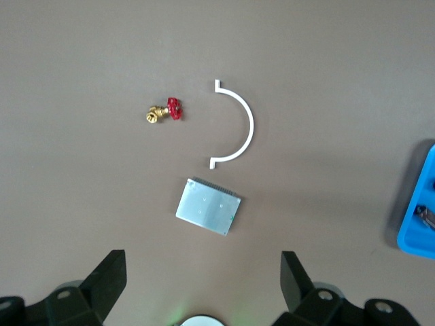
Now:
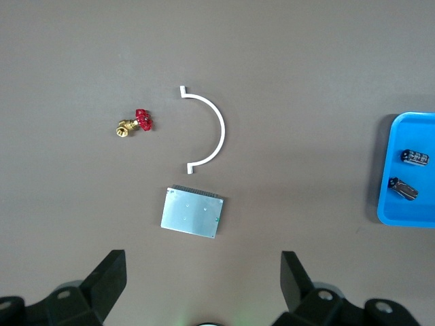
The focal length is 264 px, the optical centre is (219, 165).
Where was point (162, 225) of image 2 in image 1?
[177, 215]
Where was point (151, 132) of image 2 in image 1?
[179, 122]
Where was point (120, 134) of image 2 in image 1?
[149, 120]
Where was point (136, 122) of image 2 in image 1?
[166, 110]
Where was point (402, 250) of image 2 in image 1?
[418, 280]
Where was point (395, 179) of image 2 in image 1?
[423, 207]
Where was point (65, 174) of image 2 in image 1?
[91, 151]
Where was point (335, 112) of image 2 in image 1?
[370, 128]
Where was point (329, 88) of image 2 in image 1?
[368, 102]
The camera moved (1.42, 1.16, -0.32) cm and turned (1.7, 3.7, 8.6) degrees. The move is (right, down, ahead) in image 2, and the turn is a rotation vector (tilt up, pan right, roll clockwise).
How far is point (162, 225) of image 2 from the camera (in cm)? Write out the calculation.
In image 1: (177, 215)
Lens distortion: small
Corrected for the turn = (177, 215) rotated by (-1.7, -3.7, -8.6) degrees = (168, 231)
Disparity in x = 168 − 162 = 6 px, too small to triangulate
Depth ≈ 61.5 cm
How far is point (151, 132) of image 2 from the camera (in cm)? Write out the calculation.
In image 1: (179, 122)
Lens distortion: small
Corrected for the turn = (179, 122) rotated by (-1.7, -3.7, -8.6) degrees = (156, 137)
Disparity in x = 156 − 151 = 5 px, too small to triangulate
Depth ≈ 61.6 cm
